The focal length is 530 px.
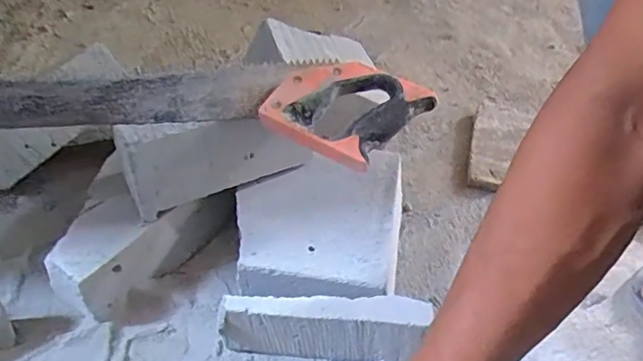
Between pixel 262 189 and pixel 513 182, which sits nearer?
pixel 513 182

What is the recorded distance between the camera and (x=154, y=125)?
524 millimetres

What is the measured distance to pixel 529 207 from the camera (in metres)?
0.30

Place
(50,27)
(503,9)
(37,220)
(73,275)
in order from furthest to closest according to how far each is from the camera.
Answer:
(503,9) → (50,27) → (37,220) → (73,275)

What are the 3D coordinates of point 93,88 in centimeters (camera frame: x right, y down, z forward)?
(-23.1, -9.3, 55.6)

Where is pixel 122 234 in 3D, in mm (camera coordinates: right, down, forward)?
(-203, 56, 559)

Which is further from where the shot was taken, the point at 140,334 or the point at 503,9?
the point at 503,9

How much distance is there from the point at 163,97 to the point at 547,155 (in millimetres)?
386

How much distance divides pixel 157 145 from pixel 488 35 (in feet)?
2.38

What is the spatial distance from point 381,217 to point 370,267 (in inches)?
2.63

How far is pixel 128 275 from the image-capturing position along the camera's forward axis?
56.5 cm

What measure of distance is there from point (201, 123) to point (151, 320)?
21.3 centimetres

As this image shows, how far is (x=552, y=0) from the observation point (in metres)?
1.10

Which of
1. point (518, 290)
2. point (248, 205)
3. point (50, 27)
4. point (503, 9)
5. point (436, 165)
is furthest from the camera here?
point (503, 9)

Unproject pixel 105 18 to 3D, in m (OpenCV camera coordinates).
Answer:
(-0.382, -0.287, 0.973)

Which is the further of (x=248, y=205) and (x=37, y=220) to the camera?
(x=37, y=220)

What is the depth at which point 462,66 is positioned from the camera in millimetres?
937

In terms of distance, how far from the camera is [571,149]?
283mm

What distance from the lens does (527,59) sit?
0.96 m

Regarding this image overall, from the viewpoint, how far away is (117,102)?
0.55m

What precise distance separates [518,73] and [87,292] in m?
0.76

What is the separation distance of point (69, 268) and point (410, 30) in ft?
2.42

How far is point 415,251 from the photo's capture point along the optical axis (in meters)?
0.64
